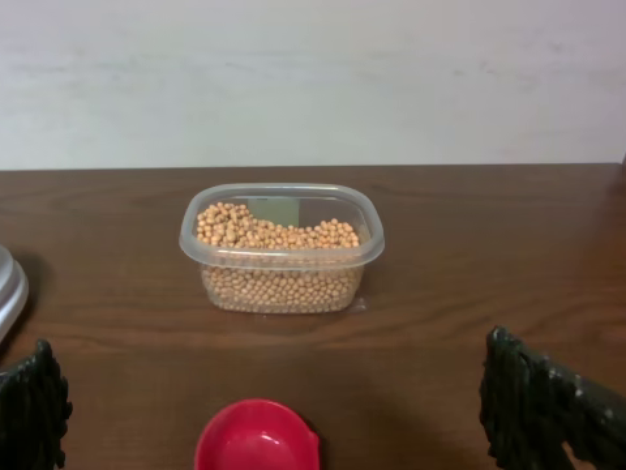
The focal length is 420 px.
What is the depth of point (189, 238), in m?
0.317
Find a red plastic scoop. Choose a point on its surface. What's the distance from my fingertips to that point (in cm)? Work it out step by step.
Where the fingertips would meet: pixel (262, 388), depth ≈ 9.5 cm
Red plastic scoop: pixel (257, 438), depth ≈ 23.4 cm
Forward = object depth − fingertip depth = 23.4 − 9.5 = 13.9 cm
Right of the fingertips ≈ -0.3 cm
Down from the fingertips ≈ 7.9 cm
Total distance = √(forward² + right² + down²) = √(13.9² + (-0.3)² + 7.9²) = 16.0 cm
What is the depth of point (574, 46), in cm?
54.8
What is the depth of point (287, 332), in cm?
33.5
